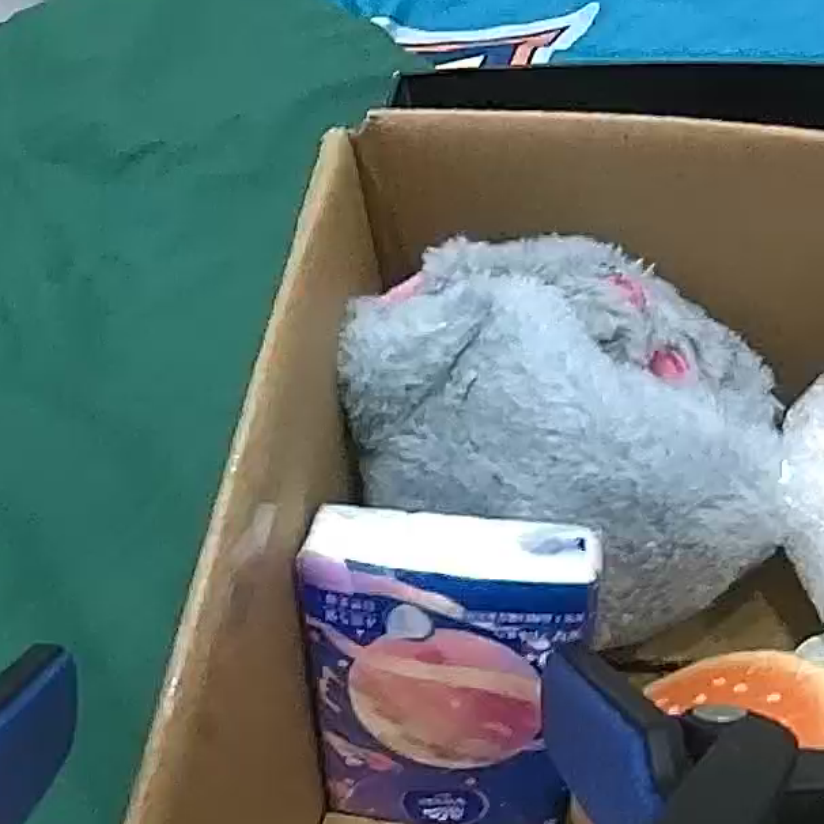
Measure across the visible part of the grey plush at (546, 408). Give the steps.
Physical span ≈ 9.0 cm
Edges: (366, 298), (774, 547)
Span in the image = √((774 − 366)² + (547 − 298)²) = 478 px
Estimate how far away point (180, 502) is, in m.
0.276
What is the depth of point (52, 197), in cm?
36.7
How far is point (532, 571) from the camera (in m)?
0.157
